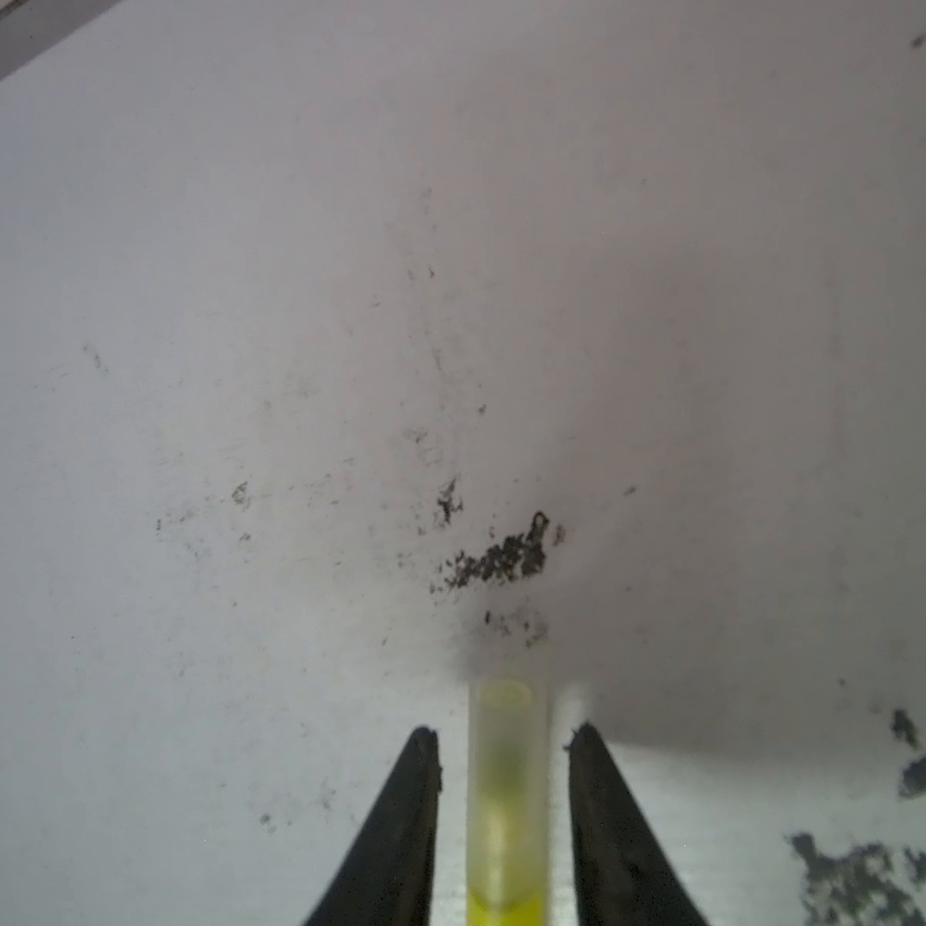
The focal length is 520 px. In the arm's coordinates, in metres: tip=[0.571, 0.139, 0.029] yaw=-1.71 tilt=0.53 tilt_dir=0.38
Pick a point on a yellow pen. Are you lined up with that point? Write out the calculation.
Yellow pen: at (508, 802)
Spot straight below the gripper: (510, 743)
Offset right in the picture ≈ 0.000 m
Offset up in the picture ≈ -0.010 m
Picture right, in the arm's axes = (cos(yaw), sin(yaw)) = (cos(-1.71), sin(-1.71)) = (-0.139, -0.990)
Picture up, in the arm's axes = (-sin(yaw), cos(yaw)) = (0.990, -0.139)
Move = offset right * picture right + offset up * picture up = 0.000 * (-0.139, -0.990) + (-0.010) * (0.990, -0.139) = (-0.010, 0.001) m
Target = tip + move = (0.571, 0.139) + (-0.010, 0.001) = (0.561, 0.140) m
Distance to move = sqrt((-0.010)^2 + 0.001^2) = 0.010 m
Lined up (within 0.02 m)? 0.010 < 0.02, so yes
